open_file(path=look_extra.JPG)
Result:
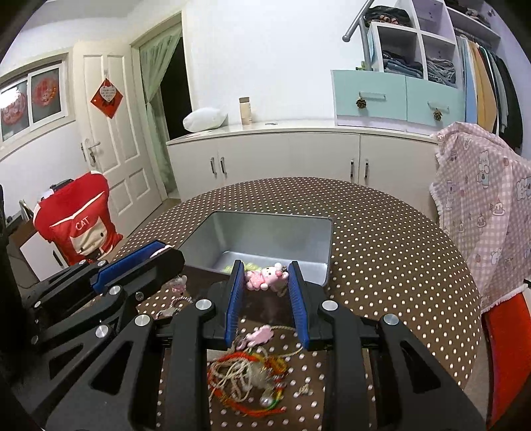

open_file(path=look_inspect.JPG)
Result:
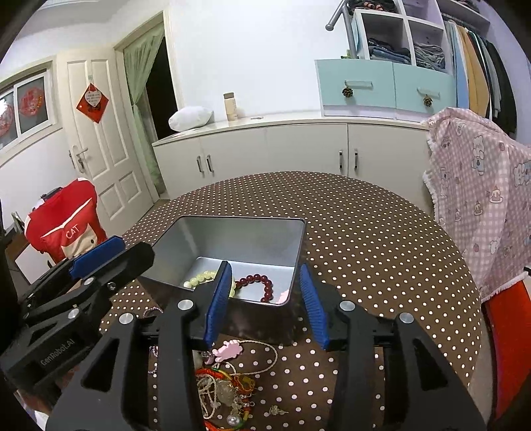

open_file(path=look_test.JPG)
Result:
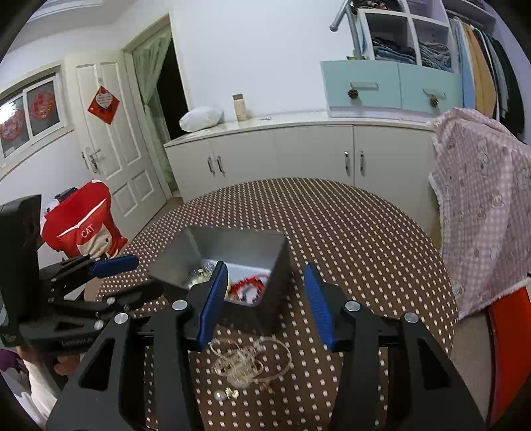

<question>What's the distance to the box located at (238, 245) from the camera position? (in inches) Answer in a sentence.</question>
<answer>Its depth is about 9.8 inches.</answer>
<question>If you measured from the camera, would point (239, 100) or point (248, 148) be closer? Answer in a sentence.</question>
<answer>It looks like point (248, 148) is nearer.</answer>
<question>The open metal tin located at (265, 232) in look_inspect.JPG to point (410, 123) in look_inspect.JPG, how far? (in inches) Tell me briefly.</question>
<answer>Straight line: 34.9 inches.</answer>
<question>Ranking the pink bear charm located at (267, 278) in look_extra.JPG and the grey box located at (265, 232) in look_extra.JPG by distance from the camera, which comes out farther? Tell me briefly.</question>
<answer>the grey box</answer>
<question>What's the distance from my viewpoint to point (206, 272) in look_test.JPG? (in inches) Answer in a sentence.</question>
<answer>I'd say 10.4 inches.</answer>
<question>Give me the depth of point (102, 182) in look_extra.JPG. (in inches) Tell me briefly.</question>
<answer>Approximately 29.6 inches.</answer>
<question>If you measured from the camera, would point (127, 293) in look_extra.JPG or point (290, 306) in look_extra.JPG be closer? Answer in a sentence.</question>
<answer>Point (127, 293) in look_extra.JPG is nearer the lens.</answer>
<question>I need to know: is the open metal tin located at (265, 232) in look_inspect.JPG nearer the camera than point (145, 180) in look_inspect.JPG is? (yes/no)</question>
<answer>Yes</answer>
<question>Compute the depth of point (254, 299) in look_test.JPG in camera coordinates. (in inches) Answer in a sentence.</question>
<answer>It's about 8.8 inches away.</answer>
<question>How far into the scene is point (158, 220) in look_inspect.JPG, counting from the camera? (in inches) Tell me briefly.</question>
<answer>Roughly 14.3 inches.</answer>
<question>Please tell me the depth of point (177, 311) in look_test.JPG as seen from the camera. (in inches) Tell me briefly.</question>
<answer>About 2.7 inches.</answer>
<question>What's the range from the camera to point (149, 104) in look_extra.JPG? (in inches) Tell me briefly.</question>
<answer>Approximately 69.7 inches.</answer>
